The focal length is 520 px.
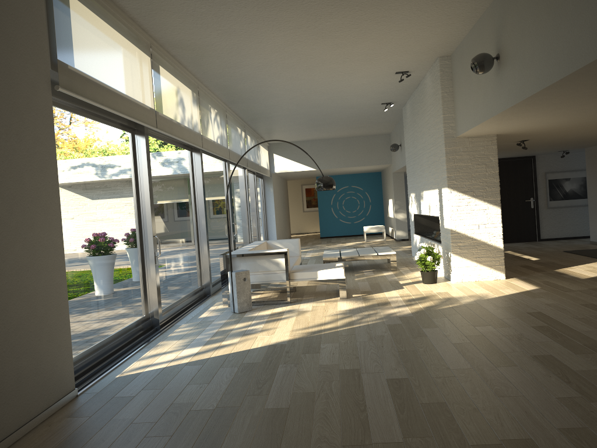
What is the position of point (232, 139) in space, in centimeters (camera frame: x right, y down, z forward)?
(-122, -143, 954)

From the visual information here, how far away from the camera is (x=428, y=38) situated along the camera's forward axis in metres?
6.11

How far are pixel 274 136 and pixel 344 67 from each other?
651 cm

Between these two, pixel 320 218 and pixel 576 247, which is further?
pixel 320 218

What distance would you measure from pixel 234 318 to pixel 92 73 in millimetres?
2925

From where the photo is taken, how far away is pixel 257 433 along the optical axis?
2710 millimetres

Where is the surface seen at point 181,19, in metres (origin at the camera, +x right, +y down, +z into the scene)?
(-1.13, -1.90, 4.98)

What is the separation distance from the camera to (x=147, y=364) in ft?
13.5

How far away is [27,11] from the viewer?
3229 mm

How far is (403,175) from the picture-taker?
14.6 meters

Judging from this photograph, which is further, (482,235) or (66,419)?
(482,235)

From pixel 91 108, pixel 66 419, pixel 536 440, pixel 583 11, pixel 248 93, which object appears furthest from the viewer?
pixel 248 93

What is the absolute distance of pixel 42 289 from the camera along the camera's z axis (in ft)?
10.5

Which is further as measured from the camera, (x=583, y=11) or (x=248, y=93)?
(x=248, y=93)

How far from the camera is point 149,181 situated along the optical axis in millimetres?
5423

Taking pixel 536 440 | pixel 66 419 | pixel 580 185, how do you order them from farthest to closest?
pixel 580 185
pixel 66 419
pixel 536 440

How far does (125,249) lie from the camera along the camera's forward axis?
16.4ft

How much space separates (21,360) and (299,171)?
12458mm

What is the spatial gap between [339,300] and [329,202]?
12.0 m

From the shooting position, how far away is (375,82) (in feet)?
26.9

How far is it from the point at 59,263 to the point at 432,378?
100 inches

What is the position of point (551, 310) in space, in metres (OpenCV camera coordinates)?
(2.46, 0.90, 5.01)

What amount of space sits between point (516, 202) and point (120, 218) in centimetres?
958
